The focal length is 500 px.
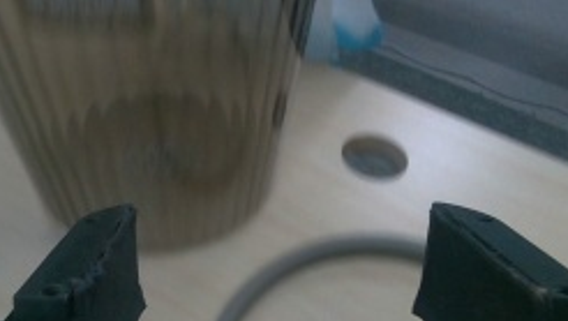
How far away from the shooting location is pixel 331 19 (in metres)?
0.42

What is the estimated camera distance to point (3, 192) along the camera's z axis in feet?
1.06

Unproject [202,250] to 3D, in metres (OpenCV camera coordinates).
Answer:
(-0.052, 0.057, 0.309)

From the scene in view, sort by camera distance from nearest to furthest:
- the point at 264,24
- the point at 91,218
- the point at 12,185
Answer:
the point at 91,218 < the point at 264,24 < the point at 12,185

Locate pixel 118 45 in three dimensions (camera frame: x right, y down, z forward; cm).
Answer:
(-6.8, -4.8, 20.5)

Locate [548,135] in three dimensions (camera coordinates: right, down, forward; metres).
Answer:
(0.723, -0.066, 1.466)

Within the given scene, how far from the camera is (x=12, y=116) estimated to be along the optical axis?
0.24 metres

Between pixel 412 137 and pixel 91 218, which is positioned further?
pixel 412 137

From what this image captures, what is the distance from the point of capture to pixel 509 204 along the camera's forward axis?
0.37m

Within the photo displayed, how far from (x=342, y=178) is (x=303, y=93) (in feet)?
0.32

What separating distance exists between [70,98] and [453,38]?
5.720 feet

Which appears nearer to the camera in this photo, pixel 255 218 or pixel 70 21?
pixel 70 21

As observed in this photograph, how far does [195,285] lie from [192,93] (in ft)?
0.40

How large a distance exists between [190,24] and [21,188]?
197mm

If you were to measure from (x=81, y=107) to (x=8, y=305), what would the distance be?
13.3 centimetres

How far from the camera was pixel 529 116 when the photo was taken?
1.52m

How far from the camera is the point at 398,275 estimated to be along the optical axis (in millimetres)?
312

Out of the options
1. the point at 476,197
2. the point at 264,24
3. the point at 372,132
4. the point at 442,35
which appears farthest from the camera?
the point at 442,35

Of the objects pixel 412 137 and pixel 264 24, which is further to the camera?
pixel 412 137

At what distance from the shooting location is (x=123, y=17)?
0.20 m

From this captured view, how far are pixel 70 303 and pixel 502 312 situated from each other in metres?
0.06

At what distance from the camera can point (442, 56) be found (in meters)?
1.69

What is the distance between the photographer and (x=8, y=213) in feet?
1.02
